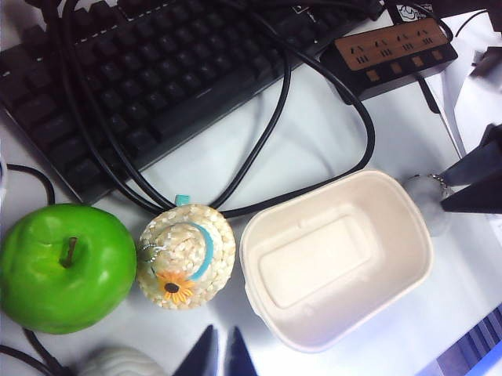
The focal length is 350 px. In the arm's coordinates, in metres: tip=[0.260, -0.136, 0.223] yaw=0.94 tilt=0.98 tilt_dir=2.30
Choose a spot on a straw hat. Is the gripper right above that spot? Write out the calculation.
Straw hat: at (187, 244)
Spot straight below the gripper: (161, 346)
Gap right in the picture ≈ 0.003 m
Gap up in the picture ≈ 0.059 m
Picture right, in the arm's axes = (cos(yaw), sin(yaw)) = (cos(0.94), sin(0.94)) = (0.590, 0.808)
Picture up, in the arm's axes = (-sin(yaw), cos(yaw)) = (-0.808, 0.590)
Move = gap right × picture right + gap up × picture up = 0.003 × (0.590, 0.808) + 0.059 × (-0.808, 0.590) = (-0.046, 0.037) m
Target = tip + move = (0.260, -0.136) + (-0.046, 0.037) = (0.214, -0.099) m
Length of the move = √((-0.046)² + 0.037²) = 0.059 m
Lined up (within 0.02 m)? 0.059 ≥ 0.02, so no
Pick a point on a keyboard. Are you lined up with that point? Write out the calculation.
Keyboard: at (169, 66)
Spot straight below the gripper: (161, 346)
Gap right in the picture ≈ -0.026 m, ignoring height (the point only appears right of the landing spot because of the viewpoint)
Gap up in the picture ≈ 0.217 m
Picture right, in the arm's axes = (cos(yaw), sin(yaw)) = (cos(0.94), sin(0.94)) = (0.590, 0.808)
Picture up, in the arm's axes = (-sin(yaw), cos(yaw)) = (-0.808, 0.590)
Move = gap right × picture right + gap up × picture up = -0.026 × (0.590, 0.808) + 0.217 × (-0.808, 0.590) = (-0.191, 0.107) m
Target = tip + move = (0.260, -0.136) + (-0.191, 0.107) = (0.069, -0.029) m
Length of the move = √((-0.191)² + 0.107²) = 0.219 m
Lined up (within 0.02 m)? 0.219 ≥ 0.02, so no
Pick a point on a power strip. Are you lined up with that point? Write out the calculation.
Power strip: at (375, 62)
Spot straight below the gripper: (161, 346)
Gap right in the picture ≈ 0.202 m
Gap up in the picture ≈ 0.312 m
Picture right, in the arm's axes = (cos(yaw), sin(yaw)) = (cos(0.94), sin(0.94)) = (0.590, 0.808)
Picture up, in the arm's axes = (-sin(yaw), cos(yaw)) = (-0.808, 0.590)
Move = gap right × picture right + gap up × picture up = 0.202 × (0.590, 0.808) + 0.312 × (-0.808, 0.590) = (-0.133, 0.347) m
Target = tip + move = (0.260, -0.136) + (-0.133, 0.347) = (0.127, 0.211) m
Length of the move = √((-0.133)² + 0.347²) = 0.372 m
Lined up (within 0.02 m)? 0.372 ≥ 0.02, so no
